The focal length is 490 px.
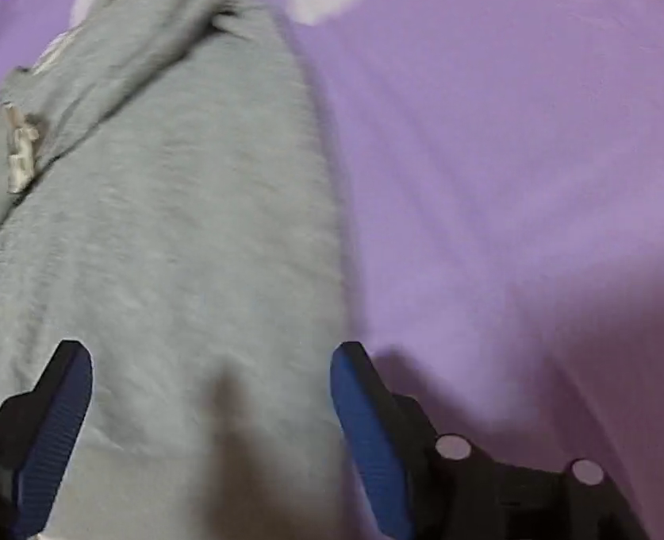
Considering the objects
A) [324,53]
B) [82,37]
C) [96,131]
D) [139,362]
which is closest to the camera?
[139,362]

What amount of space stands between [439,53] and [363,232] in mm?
78

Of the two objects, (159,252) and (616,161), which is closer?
(616,161)

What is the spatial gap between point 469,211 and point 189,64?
7.21 inches

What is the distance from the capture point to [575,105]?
13.8cm

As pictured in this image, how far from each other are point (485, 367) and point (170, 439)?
4.02 inches

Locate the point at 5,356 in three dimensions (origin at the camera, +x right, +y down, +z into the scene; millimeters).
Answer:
(-175, 52, 221)

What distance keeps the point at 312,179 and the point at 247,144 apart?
1.78 inches

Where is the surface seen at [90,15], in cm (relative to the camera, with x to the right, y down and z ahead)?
(-22.8, -25.3, 39.0)

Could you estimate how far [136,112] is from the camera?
9.99 inches

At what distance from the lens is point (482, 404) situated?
4.84 inches

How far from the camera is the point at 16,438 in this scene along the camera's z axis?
0.071 metres

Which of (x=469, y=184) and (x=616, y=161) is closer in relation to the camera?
(x=616, y=161)

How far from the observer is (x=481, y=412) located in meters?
0.122

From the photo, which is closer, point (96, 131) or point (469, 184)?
point (469, 184)

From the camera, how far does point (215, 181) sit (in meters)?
0.196

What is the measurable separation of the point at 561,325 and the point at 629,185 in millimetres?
46

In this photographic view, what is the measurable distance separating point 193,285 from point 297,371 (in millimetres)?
61

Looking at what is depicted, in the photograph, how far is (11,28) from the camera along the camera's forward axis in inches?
18.41

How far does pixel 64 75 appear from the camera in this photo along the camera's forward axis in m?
0.333

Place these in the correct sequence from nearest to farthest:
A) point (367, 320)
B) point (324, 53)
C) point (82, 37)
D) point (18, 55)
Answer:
point (367, 320), point (324, 53), point (82, 37), point (18, 55)

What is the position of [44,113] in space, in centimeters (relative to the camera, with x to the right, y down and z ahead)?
(-22.5, -12.5, 32.4)

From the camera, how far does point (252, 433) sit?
138 millimetres
